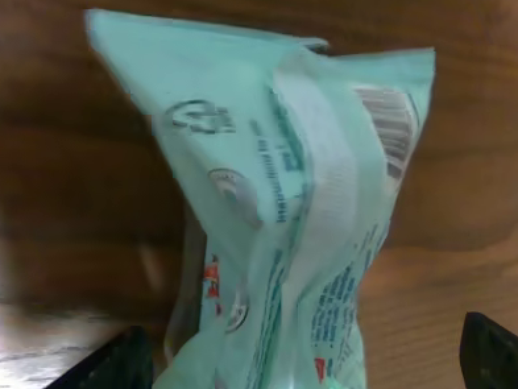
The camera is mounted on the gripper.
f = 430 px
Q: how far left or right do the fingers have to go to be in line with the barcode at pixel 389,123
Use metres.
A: right: 0.021 metres
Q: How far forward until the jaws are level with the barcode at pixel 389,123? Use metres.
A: around 0.025 metres
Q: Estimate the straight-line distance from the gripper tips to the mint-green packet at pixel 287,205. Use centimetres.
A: around 3.9 centimetres
